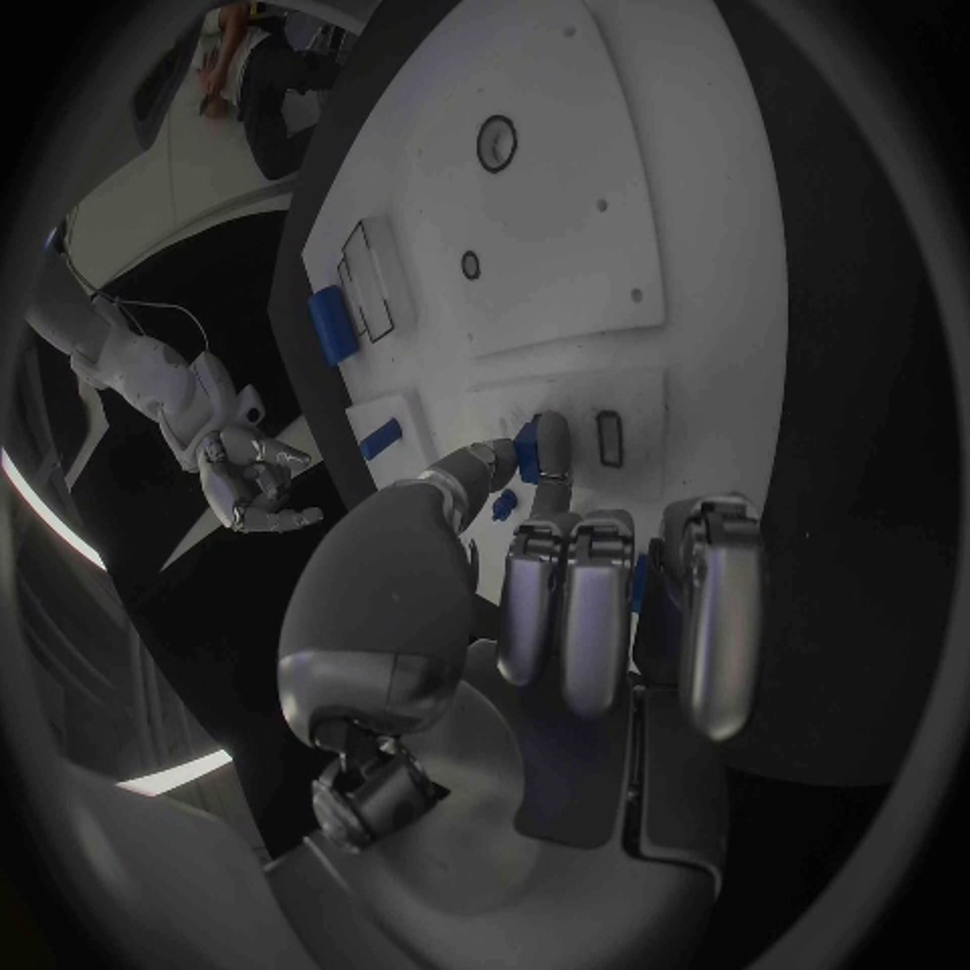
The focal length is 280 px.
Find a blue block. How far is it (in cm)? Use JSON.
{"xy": [328, 308], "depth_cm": 21.0}
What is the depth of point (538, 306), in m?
0.116
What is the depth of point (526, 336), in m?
0.128
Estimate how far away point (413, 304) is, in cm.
17.5
